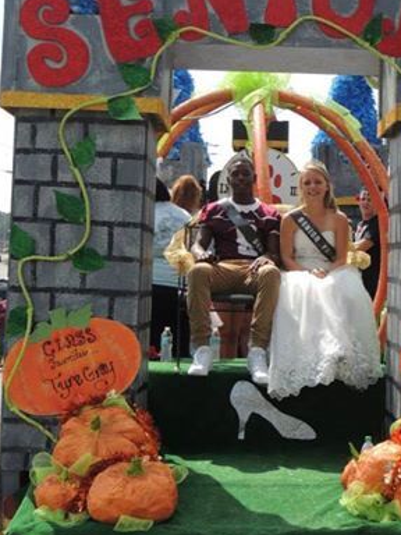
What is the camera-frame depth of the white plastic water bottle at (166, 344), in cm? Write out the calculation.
Edge pixels: (166, 326), (165, 362)
True span across the view ≈ 24.6 cm
Span in the image = √((166 - 165)² + (362 - 326)²) = 36 px
Focal length ≈ 910 px
Distance = focal length × true span / span in the image = 910 × 24.6 / 36 = 621.8 cm
